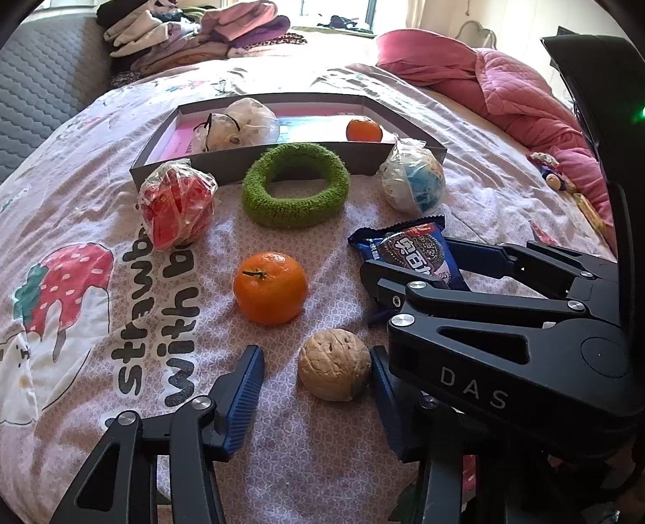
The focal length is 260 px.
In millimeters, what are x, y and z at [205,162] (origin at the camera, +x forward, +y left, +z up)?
(185, 92, 81)

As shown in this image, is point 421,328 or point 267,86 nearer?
point 421,328

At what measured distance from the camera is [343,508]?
7.6cm

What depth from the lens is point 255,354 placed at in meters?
0.108

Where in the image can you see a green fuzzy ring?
[295, 184]

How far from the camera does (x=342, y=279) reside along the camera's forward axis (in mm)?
156

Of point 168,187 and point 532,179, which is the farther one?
point 532,179

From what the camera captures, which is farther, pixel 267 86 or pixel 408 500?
pixel 267 86

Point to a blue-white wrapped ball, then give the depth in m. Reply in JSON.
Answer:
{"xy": [412, 180], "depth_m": 0.166}

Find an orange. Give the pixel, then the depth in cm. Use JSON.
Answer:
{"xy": [270, 287], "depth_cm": 12.4}

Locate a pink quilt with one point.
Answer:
(506, 89)

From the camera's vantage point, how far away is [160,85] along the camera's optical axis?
0.513 meters

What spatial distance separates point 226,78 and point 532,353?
2.405ft

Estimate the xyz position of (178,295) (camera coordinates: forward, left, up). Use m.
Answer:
(0.137, 0.084, -0.018)

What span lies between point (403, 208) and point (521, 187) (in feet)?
0.937

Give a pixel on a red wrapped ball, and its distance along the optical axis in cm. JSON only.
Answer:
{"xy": [177, 203], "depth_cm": 12.6}

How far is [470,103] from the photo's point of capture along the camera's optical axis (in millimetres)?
650

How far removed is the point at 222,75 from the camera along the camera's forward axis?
0.552 meters

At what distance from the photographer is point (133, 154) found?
0.838 feet

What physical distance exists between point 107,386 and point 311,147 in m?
0.208

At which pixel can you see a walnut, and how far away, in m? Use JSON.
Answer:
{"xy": [335, 363], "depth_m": 0.100}

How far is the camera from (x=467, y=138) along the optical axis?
1.234ft
